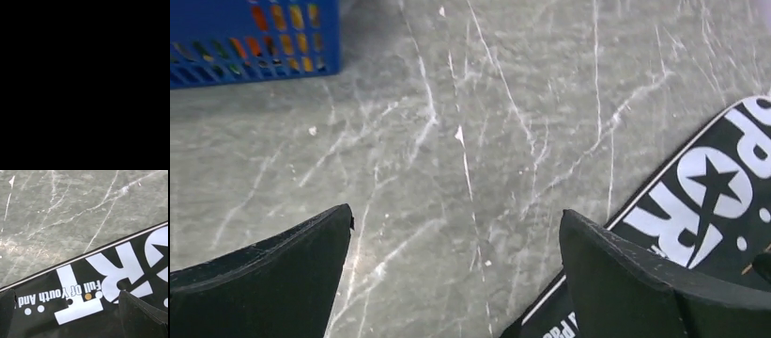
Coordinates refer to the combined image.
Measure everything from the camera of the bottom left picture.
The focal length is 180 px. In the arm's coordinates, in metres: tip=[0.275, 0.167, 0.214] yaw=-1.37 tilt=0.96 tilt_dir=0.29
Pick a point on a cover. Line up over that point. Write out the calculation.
Cover: pixel (129, 269)
Going straight down, the gripper lands at: (83, 290)
Error right in the image ≈ 0.081 m
Error up in the image ≈ 0.038 m
Image right, in the arm's axes = (cos(yaw), sin(yaw)) = (cos(-1.37), sin(-1.37)) = (0.199, -0.980)
Image up, in the arm's axes = (-sin(yaw), cos(yaw)) = (0.980, 0.199)
Move = error right × image right + error up × image up = 0.081 × (0.199, -0.980) + 0.038 × (0.980, 0.199) = (0.053, -0.072) m
Target = tip + move = (0.275, 0.167) + (0.053, -0.072) = (0.328, 0.095) m
Distance to move = √(0.053² + (-0.072)²) = 0.089 m
Lined up already (within 0.02 m)? 0.089 ≥ 0.02, so no
